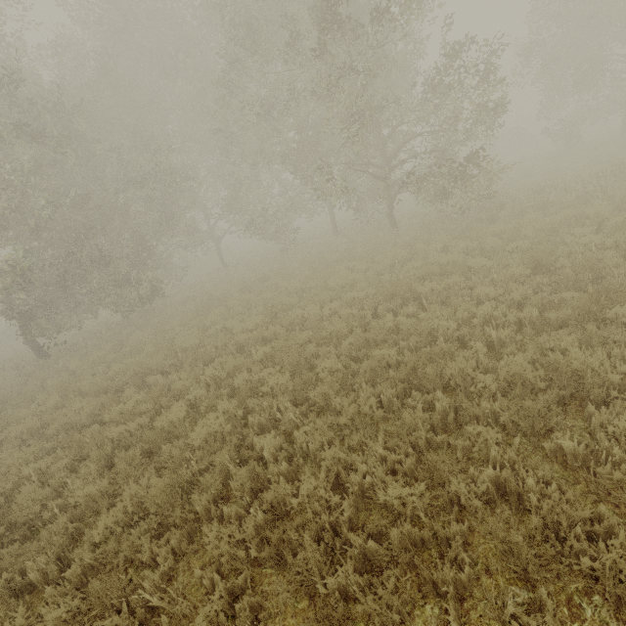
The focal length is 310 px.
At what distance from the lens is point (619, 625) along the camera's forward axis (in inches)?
90.7

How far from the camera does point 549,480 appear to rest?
10.3ft

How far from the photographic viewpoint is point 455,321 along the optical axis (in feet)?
21.7

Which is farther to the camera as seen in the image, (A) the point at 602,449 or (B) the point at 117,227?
(B) the point at 117,227

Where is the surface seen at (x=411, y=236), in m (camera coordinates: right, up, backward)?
(4.55, 3.55, -14.48)

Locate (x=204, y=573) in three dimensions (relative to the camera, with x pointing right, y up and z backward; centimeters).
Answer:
(-118, -286, -343)

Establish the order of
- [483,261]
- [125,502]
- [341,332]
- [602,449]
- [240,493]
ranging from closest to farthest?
[602,449]
[240,493]
[125,502]
[341,332]
[483,261]

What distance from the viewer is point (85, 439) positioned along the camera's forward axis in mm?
6973

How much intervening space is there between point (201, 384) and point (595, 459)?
726 cm

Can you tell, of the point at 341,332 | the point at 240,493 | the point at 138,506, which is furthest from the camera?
the point at 341,332

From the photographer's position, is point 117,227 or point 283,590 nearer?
point 283,590

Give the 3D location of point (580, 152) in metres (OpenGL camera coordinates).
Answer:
(16.21, 9.75, -18.97)

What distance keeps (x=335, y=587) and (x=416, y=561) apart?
0.76m

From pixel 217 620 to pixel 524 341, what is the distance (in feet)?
19.5

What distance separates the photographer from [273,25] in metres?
13.0

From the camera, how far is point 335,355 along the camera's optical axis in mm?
6414

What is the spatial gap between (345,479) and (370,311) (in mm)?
4969

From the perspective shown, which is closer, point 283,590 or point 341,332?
point 283,590

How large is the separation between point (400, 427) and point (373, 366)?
1430 mm

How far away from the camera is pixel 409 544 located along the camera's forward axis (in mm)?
3084

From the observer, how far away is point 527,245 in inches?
351

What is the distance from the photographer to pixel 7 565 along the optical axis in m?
4.47

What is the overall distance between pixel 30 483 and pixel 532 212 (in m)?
15.7
